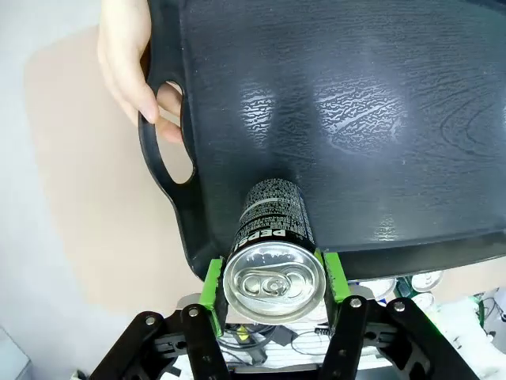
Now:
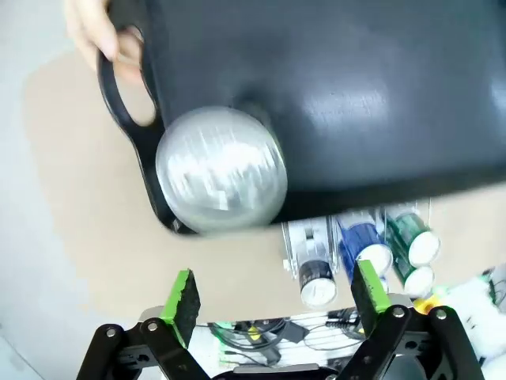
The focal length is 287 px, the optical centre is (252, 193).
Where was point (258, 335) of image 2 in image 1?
[246, 335]
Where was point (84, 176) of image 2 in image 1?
[83, 165]
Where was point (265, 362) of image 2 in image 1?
[250, 361]
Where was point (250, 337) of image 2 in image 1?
[238, 337]
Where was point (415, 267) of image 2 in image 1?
[417, 292]
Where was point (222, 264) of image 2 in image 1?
hidden
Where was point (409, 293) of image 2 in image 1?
hidden
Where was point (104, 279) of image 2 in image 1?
[96, 270]
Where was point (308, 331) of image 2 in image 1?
[297, 335]
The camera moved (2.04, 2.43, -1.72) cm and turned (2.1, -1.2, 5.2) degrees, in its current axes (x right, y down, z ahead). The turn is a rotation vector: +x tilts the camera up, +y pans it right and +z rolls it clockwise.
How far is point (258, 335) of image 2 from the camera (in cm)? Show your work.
In image 1: (246, 335)
Lens distortion: too large to triangulate
Depth: about 73.2 cm
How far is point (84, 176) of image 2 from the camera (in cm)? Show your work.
In image 1: (83, 165)
Lens distortion: too large to triangulate
Depth: about 48.1 cm
